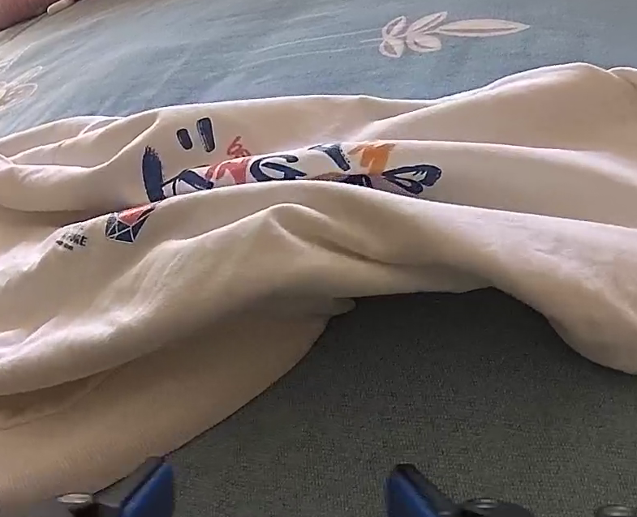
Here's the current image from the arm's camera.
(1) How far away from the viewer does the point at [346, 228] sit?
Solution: I'd say 189 millimetres.
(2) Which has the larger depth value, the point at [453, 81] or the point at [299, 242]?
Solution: I think the point at [453, 81].
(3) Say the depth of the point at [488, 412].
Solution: Looks like 185 millimetres.
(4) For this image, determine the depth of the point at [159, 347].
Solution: That's 212 millimetres.
